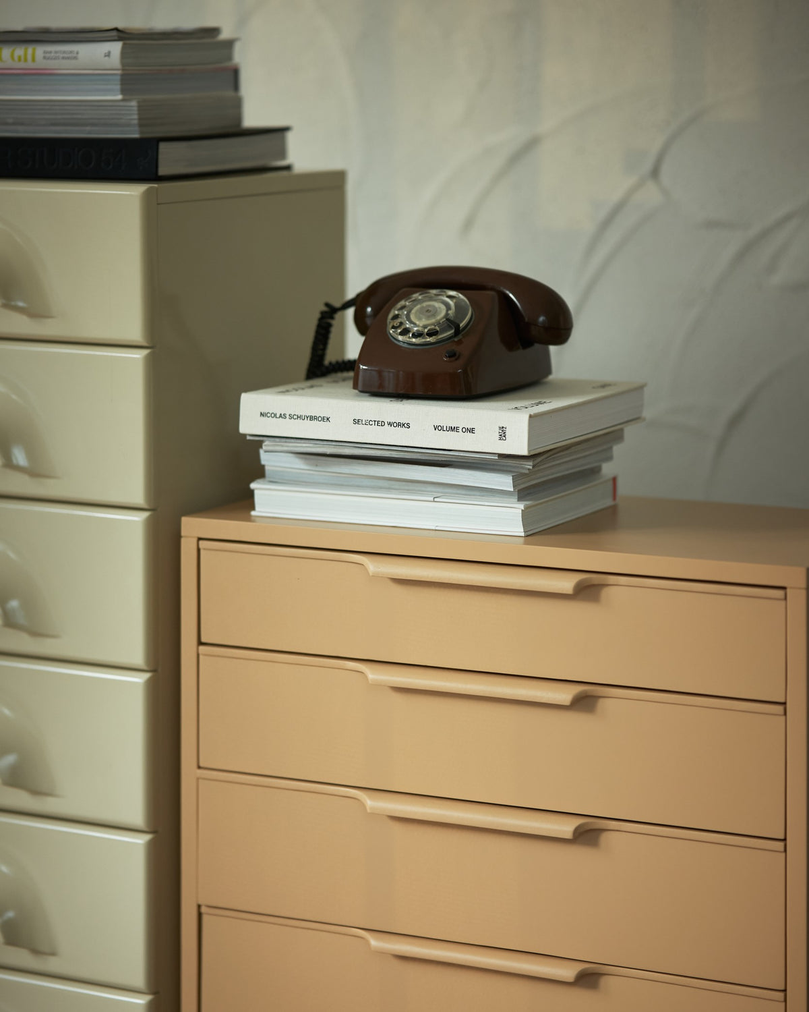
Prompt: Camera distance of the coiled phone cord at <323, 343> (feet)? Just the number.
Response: 6.4

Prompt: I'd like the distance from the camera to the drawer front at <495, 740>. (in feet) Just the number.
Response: 5.7

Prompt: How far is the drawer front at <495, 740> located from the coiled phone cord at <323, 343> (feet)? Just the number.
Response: 1.5

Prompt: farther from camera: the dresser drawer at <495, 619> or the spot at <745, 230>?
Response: spot at <745, 230>

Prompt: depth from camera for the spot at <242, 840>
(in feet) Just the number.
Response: 6.1

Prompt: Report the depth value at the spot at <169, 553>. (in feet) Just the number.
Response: 6.1

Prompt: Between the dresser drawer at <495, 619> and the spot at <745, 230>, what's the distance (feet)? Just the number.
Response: 2.0

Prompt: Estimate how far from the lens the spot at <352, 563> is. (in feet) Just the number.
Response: 5.8

